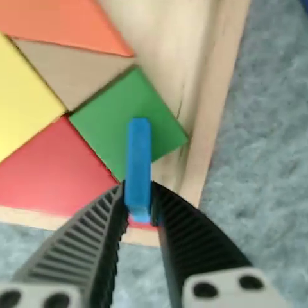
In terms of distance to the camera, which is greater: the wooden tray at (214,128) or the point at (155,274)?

The point at (155,274).

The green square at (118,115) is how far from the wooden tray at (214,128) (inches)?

1.5 inches.

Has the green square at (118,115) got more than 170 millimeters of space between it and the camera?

No.

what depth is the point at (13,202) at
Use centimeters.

13.6 centimeters.

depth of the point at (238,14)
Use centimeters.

10.0 centimeters.

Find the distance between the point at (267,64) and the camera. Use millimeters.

111 millimeters.

